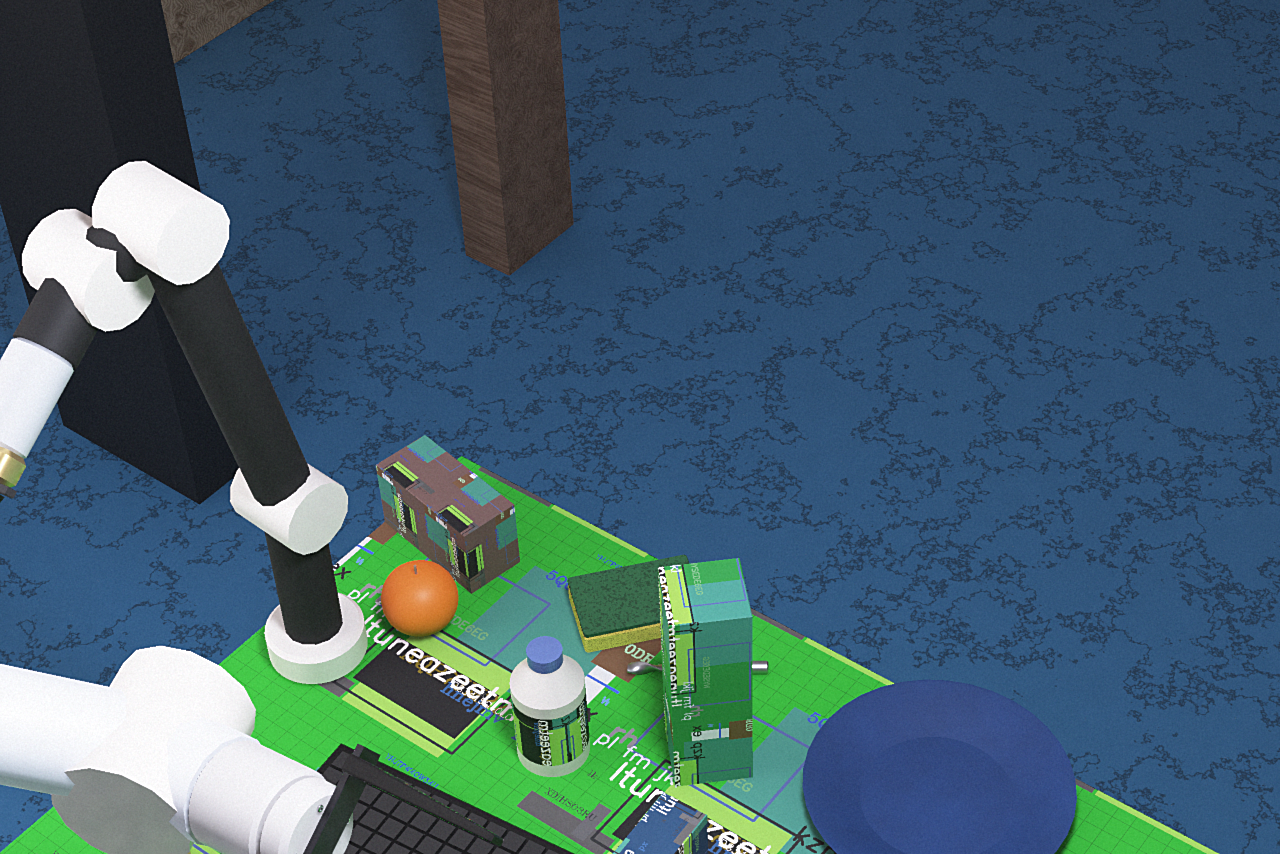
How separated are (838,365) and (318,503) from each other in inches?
64.38

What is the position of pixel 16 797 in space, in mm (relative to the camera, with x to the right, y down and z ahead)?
(-790, 470, 2830)

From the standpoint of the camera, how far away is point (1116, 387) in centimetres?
332.5

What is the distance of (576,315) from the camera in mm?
3493

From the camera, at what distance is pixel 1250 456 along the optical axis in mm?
3206

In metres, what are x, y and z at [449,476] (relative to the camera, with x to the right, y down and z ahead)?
(-0.176, 0.046, 2.064)

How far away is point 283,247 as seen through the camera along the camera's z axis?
143.57 inches

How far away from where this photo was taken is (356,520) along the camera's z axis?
3.17 metres

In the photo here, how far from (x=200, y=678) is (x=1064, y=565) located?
1786mm

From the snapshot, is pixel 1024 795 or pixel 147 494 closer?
pixel 1024 795

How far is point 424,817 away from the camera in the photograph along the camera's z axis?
1851mm

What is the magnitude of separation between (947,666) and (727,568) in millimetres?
1208

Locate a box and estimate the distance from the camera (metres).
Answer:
(707, 671), 1.791 metres

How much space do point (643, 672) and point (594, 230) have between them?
5.778ft

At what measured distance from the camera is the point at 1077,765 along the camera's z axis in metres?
2.81

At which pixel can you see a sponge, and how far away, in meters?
[619,604], 2.006 meters

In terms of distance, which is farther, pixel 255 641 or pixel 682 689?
pixel 255 641

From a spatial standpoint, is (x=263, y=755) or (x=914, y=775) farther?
(x=914, y=775)

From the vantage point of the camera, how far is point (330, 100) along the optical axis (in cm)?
395.4
